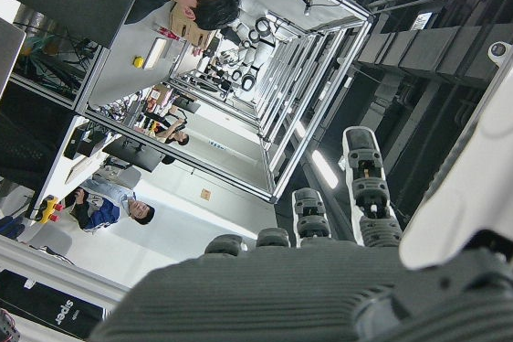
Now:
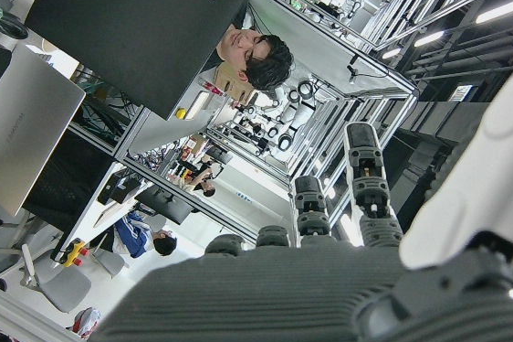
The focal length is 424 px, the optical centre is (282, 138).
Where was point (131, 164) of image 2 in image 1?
[94, 116]
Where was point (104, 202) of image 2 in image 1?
[71, 157]
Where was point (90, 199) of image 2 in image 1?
[57, 155]
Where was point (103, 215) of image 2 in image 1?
[73, 170]
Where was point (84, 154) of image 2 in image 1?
[43, 111]
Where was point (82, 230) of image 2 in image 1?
[53, 187]
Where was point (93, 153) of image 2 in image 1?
[52, 109]
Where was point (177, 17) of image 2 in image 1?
out of view
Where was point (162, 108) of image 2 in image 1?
[103, 36]
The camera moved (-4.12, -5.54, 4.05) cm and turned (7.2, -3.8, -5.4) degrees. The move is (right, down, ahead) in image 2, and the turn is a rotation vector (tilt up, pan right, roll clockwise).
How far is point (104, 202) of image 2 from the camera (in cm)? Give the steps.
Same point in image 1: (71, 157)
Lens distortion: small
Without the rotation = (71, 157) rotated by (-7.2, 3.8, 5.4) degrees = (100, 191)
Shift in y = 191 − 202 = -11 px
Pixels from centre = 191 − 138 = 53 px
Depth = (focal length × move down − pixels from centre × move ahead) / shift = (424 × (-5.54) − 53 × 4.05) / (-11) = (-2348.96 − 214.65) / (-11) = -2563.61 / (-11) = 233.1 cm
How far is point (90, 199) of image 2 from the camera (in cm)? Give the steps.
Same point in image 1: (57, 155)
Lens distortion: small
Without the rotation = (57, 155) rotated by (-7.2, 3.8, 5.4) degrees = (87, 188)
Shift in y = 188 − 199 = -11 px
Pixels from centre = 188 − 138 = 50 px
Depth = (focal length × move down − pixels from centre × move ahead) / shift = (424 × (-5.54) − 50 × 4.05) / (-11) = (-2348.96 − 202.5) / (-11) = -2551.46 / (-11) = 232.0 cm
